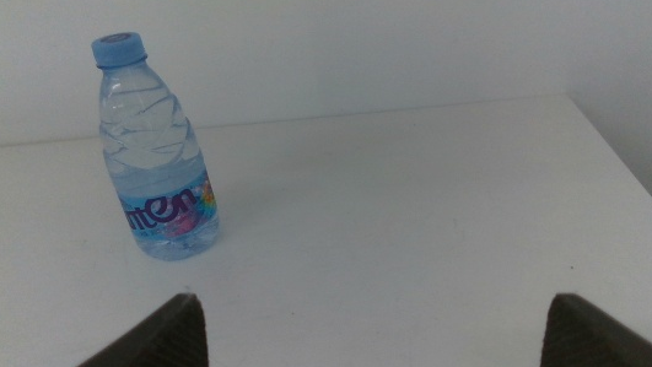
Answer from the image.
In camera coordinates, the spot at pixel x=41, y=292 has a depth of 0.410 metres.
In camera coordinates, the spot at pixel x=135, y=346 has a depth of 0.092 metres.
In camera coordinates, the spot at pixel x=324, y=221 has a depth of 0.450 metres.
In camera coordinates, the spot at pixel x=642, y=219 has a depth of 0.405 metres.
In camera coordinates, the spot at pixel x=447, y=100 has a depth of 0.625 metres.
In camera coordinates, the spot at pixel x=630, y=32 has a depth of 0.582 metres.
